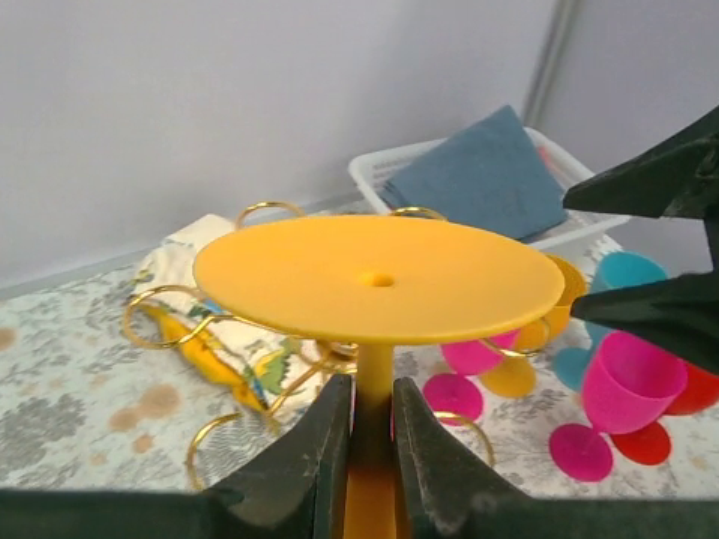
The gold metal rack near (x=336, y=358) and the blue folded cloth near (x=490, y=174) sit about 392 millimetres from each other.
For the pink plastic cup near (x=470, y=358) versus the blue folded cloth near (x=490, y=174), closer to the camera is the pink plastic cup.
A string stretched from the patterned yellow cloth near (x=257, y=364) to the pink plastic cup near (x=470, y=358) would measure 230 millimetres.
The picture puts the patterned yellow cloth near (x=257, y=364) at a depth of 634 millimetres.
